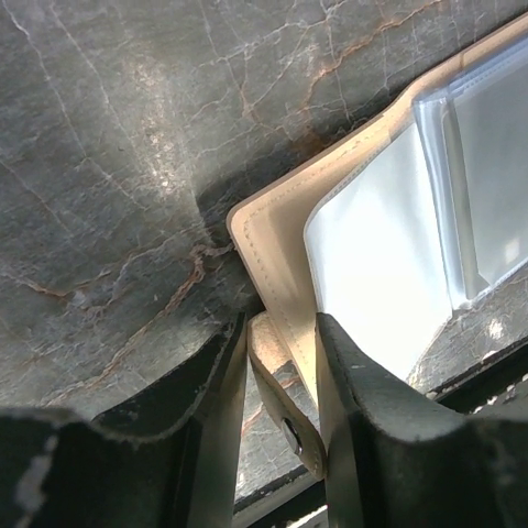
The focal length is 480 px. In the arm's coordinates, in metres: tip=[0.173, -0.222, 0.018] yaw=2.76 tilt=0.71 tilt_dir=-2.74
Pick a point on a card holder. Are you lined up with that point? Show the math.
Card holder: pixel (275, 226)
Spot straight below the gripper: (277, 322)
Gap right in the image ≈ -0.001 m
Gap up in the image ≈ 0.032 m
Image right, in the arm's axes = (cos(yaw), sin(yaw)) = (cos(2.76), sin(2.76)) = (-0.928, 0.372)
Image up, in the arm's axes = (-sin(yaw), cos(yaw)) = (-0.372, -0.928)
Move = gap right × image right + gap up × image up = -0.001 × (-0.928, 0.372) + 0.032 × (-0.372, -0.928) = (-0.011, -0.030) m
Target = tip + move = (0.173, -0.222) + (-0.011, -0.030) = (0.162, -0.252) m
Distance to move = √((-0.011)² + (-0.030)²) = 0.032 m
Lined up (within 0.02 m)? 0.032 ≥ 0.02, so no
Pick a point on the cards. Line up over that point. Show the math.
Cards: pixel (507, 154)
Spot straight below the gripper: (277, 322)
Gap right in the image ≈ 0.097 m
Gap up in the image ≈ 0.044 m
Image right, in the arm's axes = (cos(yaw), sin(yaw)) = (cos(2.76), sin(2.76)) = (-0.928, 0.372)
Image up, in the arm's axes = (-sin(yaw), cos(yaw)) = (-0.372, -0.928)
Move = gap right × image right + gap up × image up = 0.097 × (-0.928, 0.372) + 0.044 × (-0.372, -0.928) = (-0.106, -0.005) m
Target = tip + move = (0.173, -0.222) + (-0.106, -0.005) = (0.067, -0.227) m
Distance to move = √((-0.106)² + (-0.005)²) = 0.106 m
Already lined up (within 0.02 m)? 0.106 ≥ 0.02, so no
